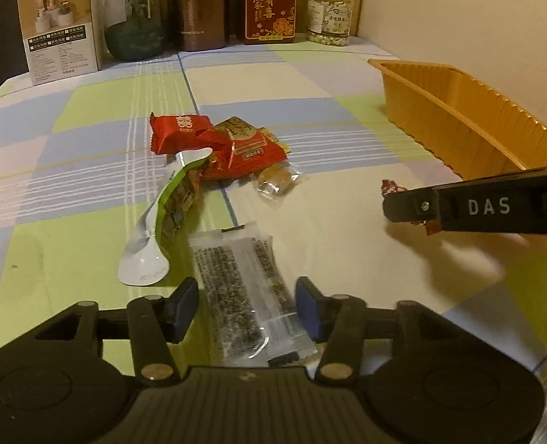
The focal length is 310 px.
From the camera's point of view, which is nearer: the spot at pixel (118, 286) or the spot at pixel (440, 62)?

I'd say the spot at pixel (118, 286).

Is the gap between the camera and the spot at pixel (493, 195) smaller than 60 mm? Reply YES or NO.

NO.

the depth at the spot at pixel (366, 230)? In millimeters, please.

212 mm, roughly.

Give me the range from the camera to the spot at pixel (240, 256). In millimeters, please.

161 mm.

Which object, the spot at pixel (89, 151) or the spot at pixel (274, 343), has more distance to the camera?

It would be the spot at pixel (89, 151).

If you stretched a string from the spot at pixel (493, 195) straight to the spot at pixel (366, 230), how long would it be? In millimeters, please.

I'd say 126 mm.

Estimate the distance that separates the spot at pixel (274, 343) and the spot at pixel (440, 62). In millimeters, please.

~594 mm

